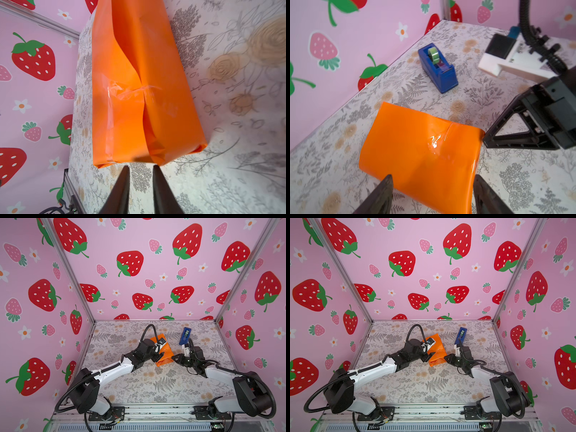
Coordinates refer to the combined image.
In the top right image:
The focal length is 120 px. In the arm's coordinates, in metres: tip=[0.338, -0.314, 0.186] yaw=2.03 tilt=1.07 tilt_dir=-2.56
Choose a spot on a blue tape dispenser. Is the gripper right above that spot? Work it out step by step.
Blue tape dispenser: at (437, 67)
Spot straight below the gripper: (447, 190)
Error right in the picture ≈ -0.010 m
Error up in the picture ≈ 0.286 m
Picture right, in the arm's axes = (cos(yaw), sin(yaw)) = (cos(2.03), sin(2.03)) = (-0.443, 0.896)
Picture up, in the arm's axes = (-sin(yaw), cos(yaw)) = (-0.896, -0.443)
Move = error right × picture right + error up × picture up = -0.010 × (-0.443, 0.896) + 0.286 × (-0.896, -0.443) = (-0.252, -0.136) m
Goal = tip + move = (0.338, -0.314) + (-0.252, -0.136) = (0.086, -0.450) m
Distance to move = √((-0.252)² + (-0.136)²) = 0.286 m
Lined up (within 0.02 m)? 0.286 ≥ 0.02, so no
